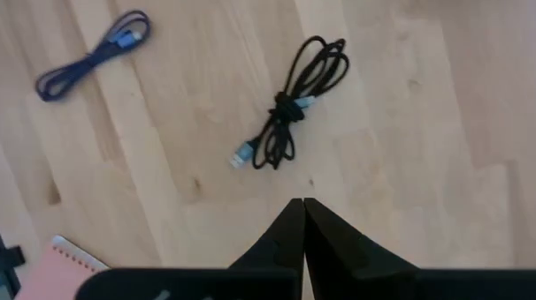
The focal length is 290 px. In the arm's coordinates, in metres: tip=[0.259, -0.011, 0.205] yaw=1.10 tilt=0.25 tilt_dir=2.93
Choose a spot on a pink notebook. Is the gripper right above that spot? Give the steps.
Pink notebook: at (66, 265)
Going straight down, the gripper lands at: (296, 155)
Gap right in the picture ≈ -0.274 m
Gap up in the picture ≈ -0.135 m
Picture right, in the arm's axes = (cos(yaw), sin(yaw)) = (cos(1.10), sin(1.10)) = (0.454, 0.891)
Picture up, in the arm's axes = (-sin(yaw), cos(yaw)) = (-0.891, 0.454)
Move = gap right · picture right + gap up · picture up = -0.274 · (0.454, 0.891) + (-0.135) · (-0.891, 0.454) = (-0.004, -0.305) m
Goal = tip + move = (0.259, -0.011) + (-0.004, -0.305) = (0.255, -0.316) m
Length of the move = √((-0.004)² + (-0.305)²) = 0.305 m
Lined up (within 0.02 m)? 0.305 ≥ 0.02, so no
